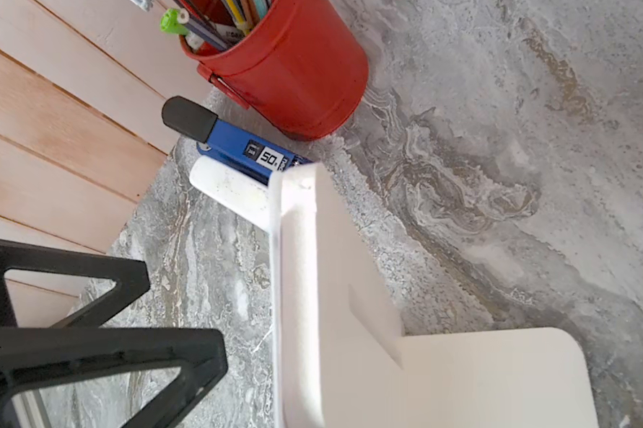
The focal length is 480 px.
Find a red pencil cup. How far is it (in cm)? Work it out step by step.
Location: (294, 69)
Edge pixels: (240, 102), (334, 11)
Apparent size = sqrt((334 - 240)^2 + (102 - 11)^2) = 131 px
Physical size ≈ 8.7 cm
Distance = focal length * physical size / apparent size = 480 * 8.7 / 131 = 31.9 cm
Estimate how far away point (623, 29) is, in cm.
28.0
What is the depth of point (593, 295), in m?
0.25
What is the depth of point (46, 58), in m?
0.46
